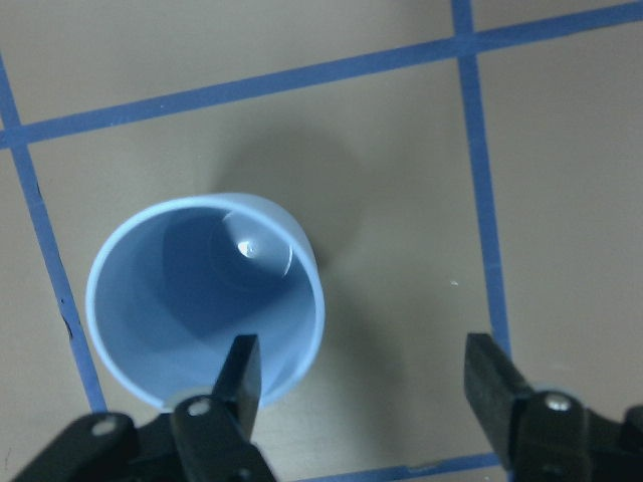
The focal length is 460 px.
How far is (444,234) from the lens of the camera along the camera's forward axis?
25.9 centimetres

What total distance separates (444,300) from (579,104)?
128mm

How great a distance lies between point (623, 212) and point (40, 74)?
32.2 centimetres

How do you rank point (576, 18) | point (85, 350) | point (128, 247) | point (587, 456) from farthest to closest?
1. point (85, 350)
2. point (576, 18)
3. point (128, 247)
4. point (587, 456)

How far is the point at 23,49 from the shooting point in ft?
0.786

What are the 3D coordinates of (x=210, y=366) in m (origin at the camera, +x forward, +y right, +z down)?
(0.189, -0.047, 0.051)

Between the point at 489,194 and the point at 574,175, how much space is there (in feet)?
0.158

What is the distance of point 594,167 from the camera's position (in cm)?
25.2

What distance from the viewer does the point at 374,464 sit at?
0.922 feet

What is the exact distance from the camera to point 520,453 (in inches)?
3.69

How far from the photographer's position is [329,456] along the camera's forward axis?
28.3 cm

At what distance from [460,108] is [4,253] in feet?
0.877

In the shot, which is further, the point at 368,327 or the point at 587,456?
the point at 368,327

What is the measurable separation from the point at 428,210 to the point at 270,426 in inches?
6.23

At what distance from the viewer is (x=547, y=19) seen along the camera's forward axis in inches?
9.18

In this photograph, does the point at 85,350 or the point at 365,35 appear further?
the point at 85,350

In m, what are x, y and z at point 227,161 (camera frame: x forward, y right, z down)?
(0.255, -0.054, -0.043)

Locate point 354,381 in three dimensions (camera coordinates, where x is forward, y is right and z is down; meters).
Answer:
(0.275, 0.017, 0.083)

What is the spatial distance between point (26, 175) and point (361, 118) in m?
0.185

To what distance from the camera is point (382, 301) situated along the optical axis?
26.6 centimetres

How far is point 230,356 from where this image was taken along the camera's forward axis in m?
0.132

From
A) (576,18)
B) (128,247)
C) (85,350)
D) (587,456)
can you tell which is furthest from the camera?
(85,350)

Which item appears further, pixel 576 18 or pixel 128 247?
pixel 576 18
